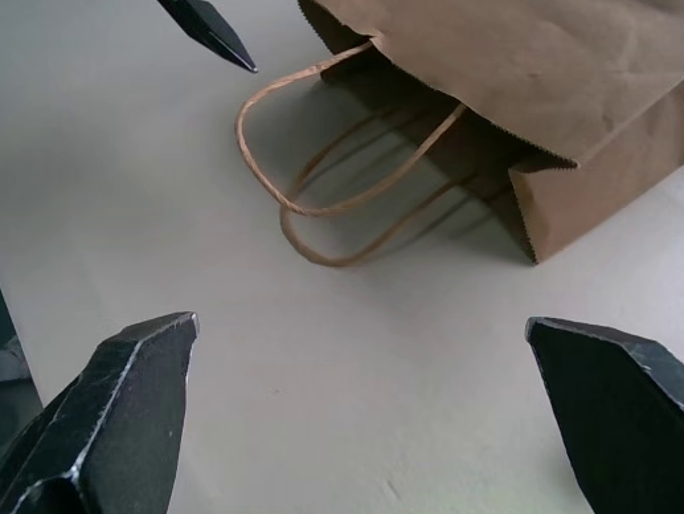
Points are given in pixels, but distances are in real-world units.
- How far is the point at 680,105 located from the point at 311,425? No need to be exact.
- Roughly 9 inches
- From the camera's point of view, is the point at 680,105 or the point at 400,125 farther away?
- The point at 400,125
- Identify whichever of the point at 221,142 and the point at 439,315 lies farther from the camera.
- The point at 221,142
